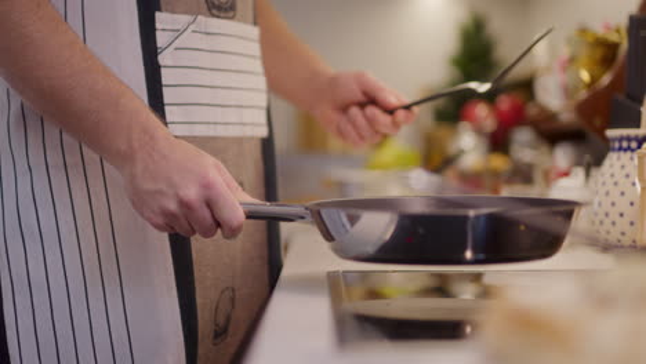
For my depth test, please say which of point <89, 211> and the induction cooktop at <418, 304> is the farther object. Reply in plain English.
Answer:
Of point <89, 211> and the induction cooktop at <418, 304>, the more remote from the camera is point <89, 211>.
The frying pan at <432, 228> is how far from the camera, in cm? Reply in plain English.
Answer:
From the viewpoint of this photo, the frying pan at <432, 228> is 117.3 centimetres away.
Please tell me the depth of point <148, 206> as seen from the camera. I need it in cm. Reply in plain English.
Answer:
In this image, the depth of point <148, 206> is roughly 130.3 centimetres.
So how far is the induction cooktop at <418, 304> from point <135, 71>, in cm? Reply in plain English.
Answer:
The direct distance between the induction cooktop at <418, 304> and point <135, 71> works out to 59.7 centimetres.
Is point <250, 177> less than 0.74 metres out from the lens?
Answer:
no
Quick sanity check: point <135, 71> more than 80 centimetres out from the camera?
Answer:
yes
